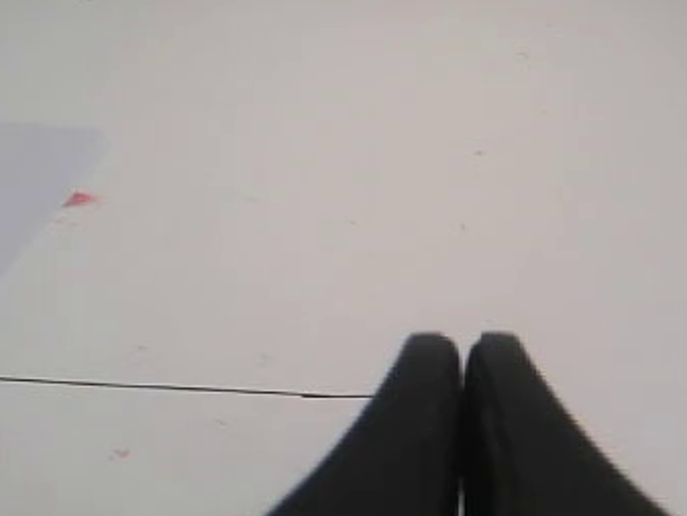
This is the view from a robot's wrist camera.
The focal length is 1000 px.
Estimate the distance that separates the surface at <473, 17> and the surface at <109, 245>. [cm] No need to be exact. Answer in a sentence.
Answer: Taking depth into account, the surface at <473, 17> and the surface at <109, 245> are 28cm apart.
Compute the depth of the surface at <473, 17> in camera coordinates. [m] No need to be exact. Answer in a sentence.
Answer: Relative to the camera, the surface at <473, 17> sits at a depth of 0.59m.
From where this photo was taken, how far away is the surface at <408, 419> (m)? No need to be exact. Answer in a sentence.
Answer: Seen from the camera, the surface at <408, 419> lies at a depth of 0.09m.
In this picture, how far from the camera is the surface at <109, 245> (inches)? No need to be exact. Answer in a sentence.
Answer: Along the camera's viewing axis, the surface at <109, 245> is 17in out.
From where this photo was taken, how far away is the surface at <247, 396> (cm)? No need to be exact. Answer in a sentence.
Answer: The depth of the surface at <247, 396> is 36cm.
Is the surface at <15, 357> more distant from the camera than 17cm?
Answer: yes
